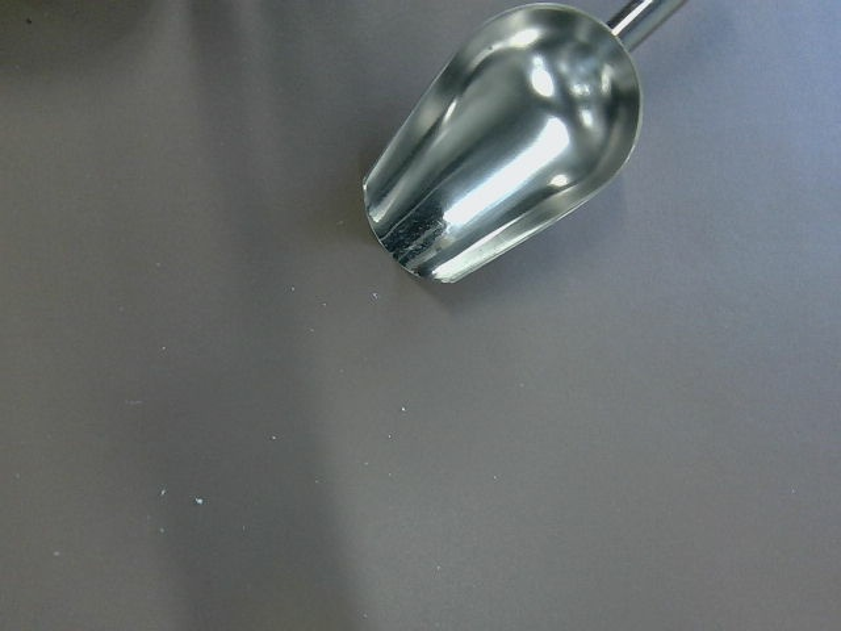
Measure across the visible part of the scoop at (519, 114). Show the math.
Actual span ≈ 9.6 cm
Edges: (451, 60), (605, 183)
Span in the image = √((605 − 451)² + (183 − 60)²) = 197 px
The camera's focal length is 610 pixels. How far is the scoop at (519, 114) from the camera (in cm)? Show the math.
Depth = focal length × actual span / span in the image = 610 × 9.6 / 197 = 29.7 cm
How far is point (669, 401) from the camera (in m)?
0.33
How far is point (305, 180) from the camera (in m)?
0.33
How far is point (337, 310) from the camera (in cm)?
32.6
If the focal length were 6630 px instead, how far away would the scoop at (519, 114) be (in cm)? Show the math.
Depth = focal length × actual span / span in the image = 6630 × 9.6 / 197 = 323.1 cm
